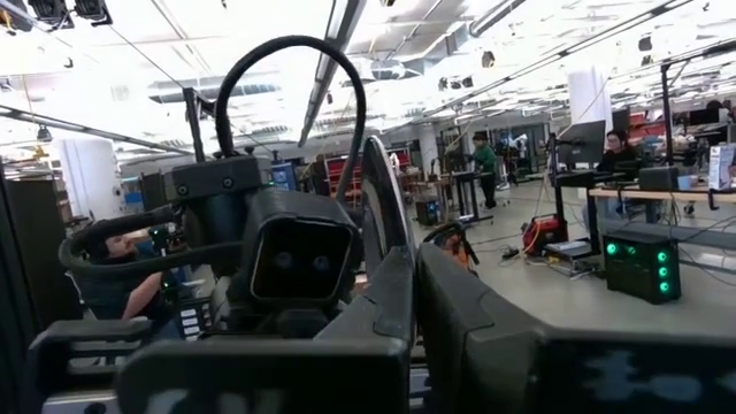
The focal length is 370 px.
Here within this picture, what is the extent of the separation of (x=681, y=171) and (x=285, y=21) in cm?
420.8

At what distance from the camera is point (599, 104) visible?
4.482 metres

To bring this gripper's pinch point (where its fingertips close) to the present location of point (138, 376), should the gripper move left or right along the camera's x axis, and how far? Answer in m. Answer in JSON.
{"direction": "left", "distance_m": 0.032}

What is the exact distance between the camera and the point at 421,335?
0.087 meters

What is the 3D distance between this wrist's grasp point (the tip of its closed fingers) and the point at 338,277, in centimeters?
7.9

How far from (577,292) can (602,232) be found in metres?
0.584

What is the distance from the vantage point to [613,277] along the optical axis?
3173mm

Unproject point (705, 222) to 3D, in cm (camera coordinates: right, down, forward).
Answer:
(275.6, 14.4, 299.6)

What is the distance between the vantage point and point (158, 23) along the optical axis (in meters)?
4.220

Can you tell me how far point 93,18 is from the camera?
3418 millimetres

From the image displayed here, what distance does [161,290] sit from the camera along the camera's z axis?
6.295ft

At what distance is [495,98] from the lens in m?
5.375

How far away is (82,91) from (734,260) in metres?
7.017

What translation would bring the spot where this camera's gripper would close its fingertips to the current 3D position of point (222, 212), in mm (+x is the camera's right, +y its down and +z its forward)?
(-93, -14, 104)

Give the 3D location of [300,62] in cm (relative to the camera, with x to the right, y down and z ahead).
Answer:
(-90.6, -198.2, 518.8)

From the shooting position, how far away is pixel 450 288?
3.00 inches

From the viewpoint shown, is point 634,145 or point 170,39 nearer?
point 634,145

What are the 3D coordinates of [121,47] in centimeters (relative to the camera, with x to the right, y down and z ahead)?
(-298.8, -192.1, 451.8)

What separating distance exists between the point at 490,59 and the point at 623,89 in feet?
5.569

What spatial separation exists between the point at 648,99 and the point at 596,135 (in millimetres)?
1632

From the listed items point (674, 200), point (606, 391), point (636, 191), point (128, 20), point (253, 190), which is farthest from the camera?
point (128, 20)

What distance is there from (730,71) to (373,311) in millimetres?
5339

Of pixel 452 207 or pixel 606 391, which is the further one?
pixel 452 207

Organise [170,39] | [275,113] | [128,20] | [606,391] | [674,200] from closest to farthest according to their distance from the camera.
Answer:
[606,391], [674,200], [128,20], [170,39], [275,113]

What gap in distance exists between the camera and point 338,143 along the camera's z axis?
5419 millimetres

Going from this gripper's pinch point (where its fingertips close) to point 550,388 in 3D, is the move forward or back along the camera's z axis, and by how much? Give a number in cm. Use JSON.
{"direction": "back", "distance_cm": 7.3}

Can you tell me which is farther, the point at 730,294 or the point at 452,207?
the point at 452,207
